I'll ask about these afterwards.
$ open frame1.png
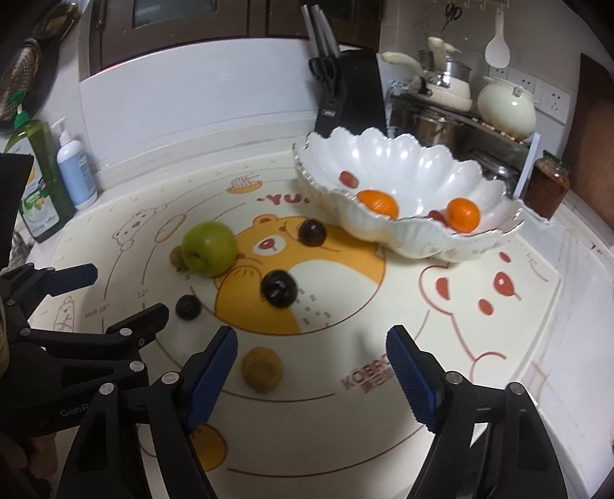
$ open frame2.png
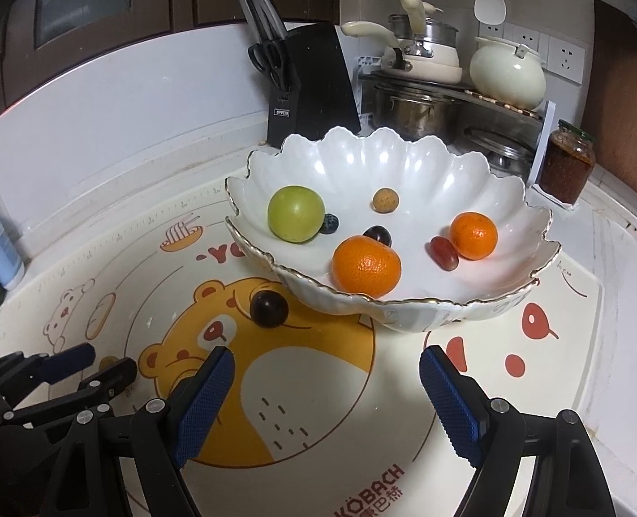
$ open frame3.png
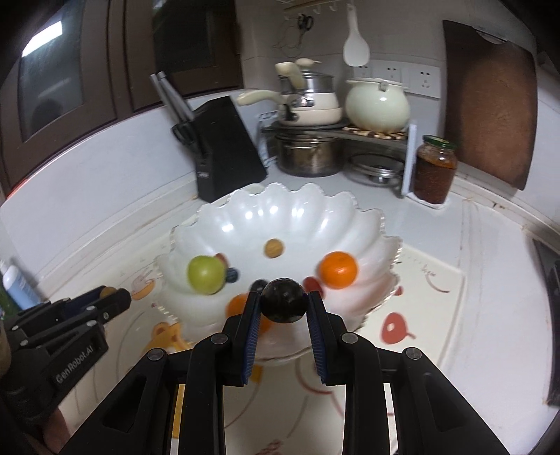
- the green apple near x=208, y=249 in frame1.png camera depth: 18 centimeters
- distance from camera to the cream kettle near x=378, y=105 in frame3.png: 37 centimeters
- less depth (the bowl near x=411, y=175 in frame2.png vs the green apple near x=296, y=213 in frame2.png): The green apple
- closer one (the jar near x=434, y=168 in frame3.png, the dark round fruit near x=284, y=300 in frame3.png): The dark round fruit
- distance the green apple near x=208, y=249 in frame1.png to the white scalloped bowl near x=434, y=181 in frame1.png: 34 centimeters
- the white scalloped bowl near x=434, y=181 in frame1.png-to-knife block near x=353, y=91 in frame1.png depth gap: 8 centimeters
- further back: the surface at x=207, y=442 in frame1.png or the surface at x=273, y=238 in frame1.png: The surface at x=273, y=238 in frame1.png
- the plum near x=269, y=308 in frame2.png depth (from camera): 18 centimeters
